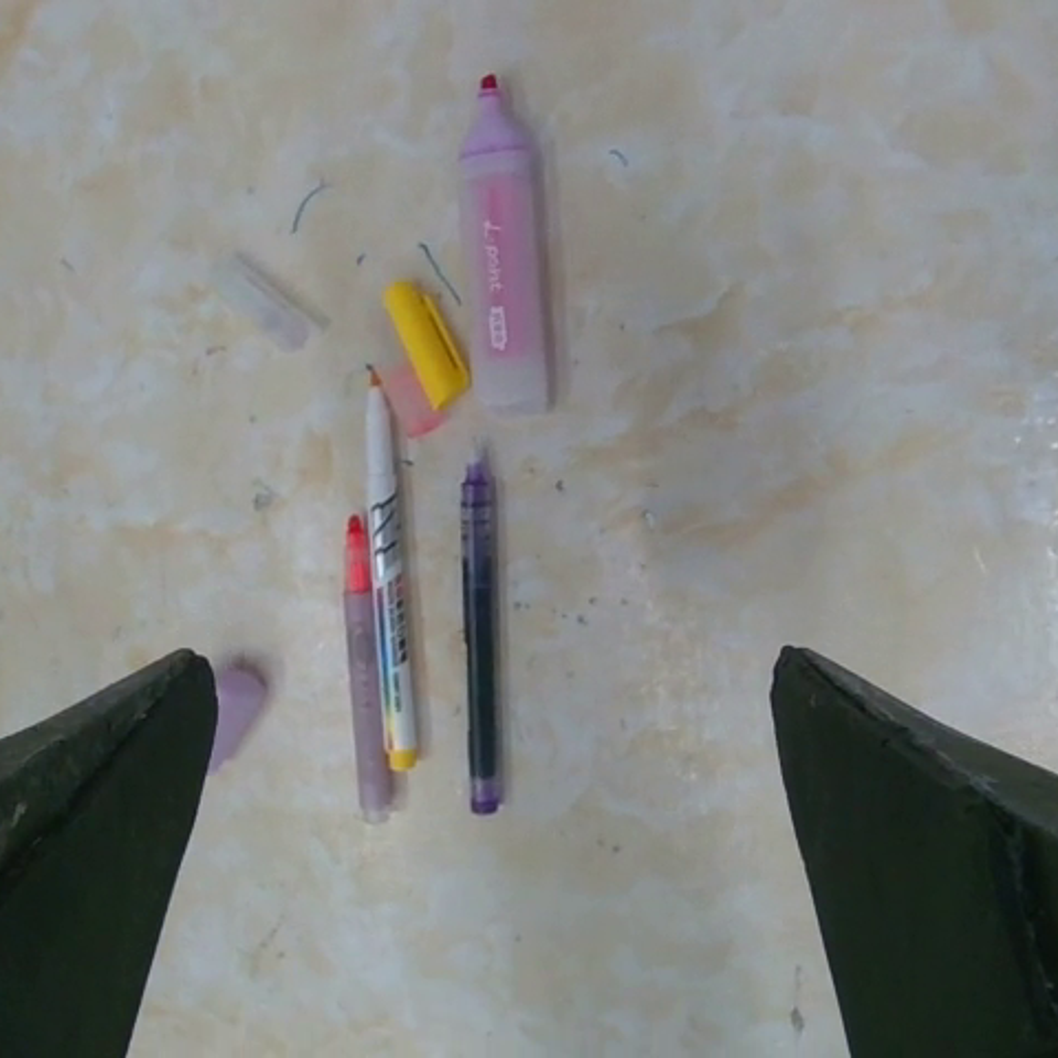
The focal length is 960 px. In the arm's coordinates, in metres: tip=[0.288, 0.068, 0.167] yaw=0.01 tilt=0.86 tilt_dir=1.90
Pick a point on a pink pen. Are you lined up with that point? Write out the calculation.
Pink pen: at (494, 153)
Where the gripper would land, going straight down: (671, 574)
Gap right in the image ~ -0.051 m
Gap up in the image ~ 0.127 m
Image right, in the arm's axes = (cos(yaw), sin(yaw)) = (cos(0.01), sin(0.01)) = (1.000, 0.010)
Image up, in the arm's axes = (-sin(yaw), cos(yaw)) = (-0.010, 1.000)
Move = gap right * image right + gap up * image up = -0.051 * (1.000, 0.010) + 0.127 * (-0.010, 1.000) = (-0.052, 0.126) m
Goal = tip + move = (0.288, 0.068) + (-0.052, 0.126) = (0.236, 0.194) m
Length of the move = sqrt((-0.052)**2 + 0.126**2) = 0.136 m
Lined up (within 0.02 m)? 0.136 >= 0.02, so no
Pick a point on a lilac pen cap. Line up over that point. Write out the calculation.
Lilac pen cap: at (241, 688)
Where the gripper would land, going straight down: (671, 574)
Gap right in the image ~ -0.158 m
Gap up in the image ~ -0.048 m
Image right, in the arm's axes = (cos(yaw), sin(yaw)) = (cos(0.01), sin(0.01)) = (1.000, 0.010)
Image up, in the arm's axes = (-sin(yaw), cos(yaw)) = (-0.010, 1.000)
Move = gap right * image right + gap up * image up = -0.158 * (1.000, 0.010) + (-0.048) * (-0.010, 1.000) = (-0.158, -0.050) m
Goal = tip + move = (0.288, 0.068) + (-0.158, -0.050) = (0.130, 0.018) m
Length of the move = sqrt((-0.158)**2 + (-0.050)**2) = 0.166 m
Lined up before the move (within 0.02 m)? 0.166 >= 0.02, so no
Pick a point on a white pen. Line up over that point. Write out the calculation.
White pen: at (384, 474)
Where the gripper would land, going straight down: (671, 574)
Gap right in the image ~ -0.094 m
Gap up in the image ~ 0.030 m
Image right, in the arm's axes = (cos(yaw), sin(yaw)) = (cos(0.01), sin(0.01)) = (1.000, 0.010)
Image up, in the arm's axes = (-sin(yaw), cos(yaw)) = (-0.010, 1.000)
Move = gap right * image right + gap up * image up = -0.094 * (1.000, 0.010) + 0.030 * (-0.010, 1.000) = (-0.094, 0.029) m
Goal = tip + move = (0.288, 0.068) + (-0.094, 0.029) = (0.194, 0.097) m
Length of the move = sqrt((-0.094)**2 + 0.029**2) = 0.098 m
Lined up before the move (within 0.02 m)? 0.098 >= 0.02, so no
